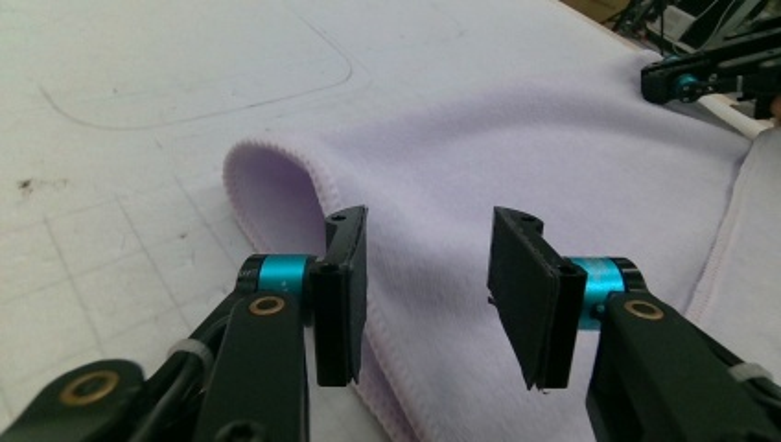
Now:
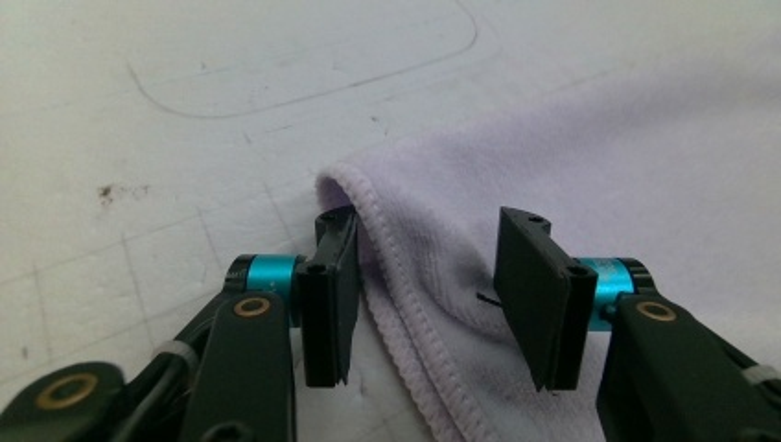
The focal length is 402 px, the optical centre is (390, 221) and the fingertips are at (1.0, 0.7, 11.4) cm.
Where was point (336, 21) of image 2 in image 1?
[234, 59]
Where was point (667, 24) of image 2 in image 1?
[498, 67]
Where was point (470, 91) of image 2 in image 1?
[346, 111]
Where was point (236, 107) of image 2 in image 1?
[147, 121]
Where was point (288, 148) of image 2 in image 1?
[196, 151]
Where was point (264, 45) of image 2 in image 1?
[170, 76]
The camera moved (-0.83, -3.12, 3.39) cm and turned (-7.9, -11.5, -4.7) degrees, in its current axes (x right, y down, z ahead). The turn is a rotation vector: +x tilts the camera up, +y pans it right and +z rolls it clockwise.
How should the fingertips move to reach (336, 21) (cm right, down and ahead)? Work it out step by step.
Match in image 1: (234, 59)
Lens distortion: small
Corrected for the turn = (234, 59) rotated by (7.9, 11.5, 4.7) degrees = (330, -8)
Parallax in y = -8 - 21 = -29 px
Pixels from centre = -8 - 221 = -229 px
Depth = (focal length * move down - pixels from centre * move ahead) / parallax = (402 * (-3.12) - (-229) * 3.39) / (-29) = (-1254.24 - (-776.31)) / (-29) = -477.93 / (-29) = 16.5 cm
Right of the camera = (x - centre x) * depth / focal length = (336 - 390) * 16.5 / 402 = -2.2 cm
Down from the camera = (y - centre y) * depth / focal length = (21 - 221) * 16.5 / 402 = -8.2 cm
Offset = (right, down, depth) - fingertips = (-2.2, -8.2, 16.5) - (1.0, 0.7, 11.4) = (-3.2, -8.9, 5.1) cm
Would closing now pinch that exact spot? no
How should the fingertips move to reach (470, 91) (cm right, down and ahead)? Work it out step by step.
Match in image 1: (346, 111)
Lens distortion: small
Corrected for the turn = (346, 111) rotated by (7.9, 11.5, 4.7) degrees = (439, 48)
Parallax in y = 48 - 91 = -43 px
Pixels from centre = 48 - 221 = -173 px
Depth = (focal length * move down - pixels from centre * move ahead) / parallax = (402 * (-3.12) - (-173) * 3.39) / (-43) = (-1254.24 - (-586.47)) / (-43) = -667.77 / (-43) = 15.5 cm
Right of the camera = (x - centre x) * depth / focal length = (470 - 390) * 15.5 / 402 = 3.1 cm
Down from the camera = (y - centre y) * depth / focal length = (91 - 221) * 15.5 / 402 = -5.0 cm
Offset = (right, down, depth) - fingertips = (3.1, -5.0, 15.5) - (1.0, 0.7, 11.4) = (2.1, -5.7, 4.1) cm
Would closing now pinch that exact spot? no
